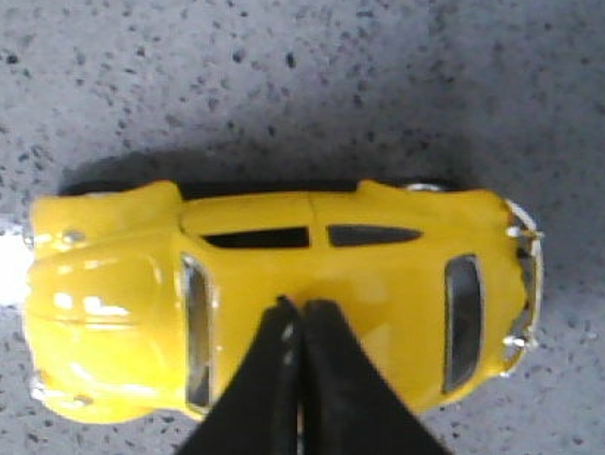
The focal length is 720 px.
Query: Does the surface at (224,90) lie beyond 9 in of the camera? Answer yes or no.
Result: No
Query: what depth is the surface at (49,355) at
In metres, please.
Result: 0.137
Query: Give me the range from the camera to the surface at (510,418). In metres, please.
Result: 0.183
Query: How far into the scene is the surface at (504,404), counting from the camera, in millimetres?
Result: 182
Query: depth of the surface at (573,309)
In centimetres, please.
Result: 17.8
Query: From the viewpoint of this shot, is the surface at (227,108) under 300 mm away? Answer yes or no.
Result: Yes
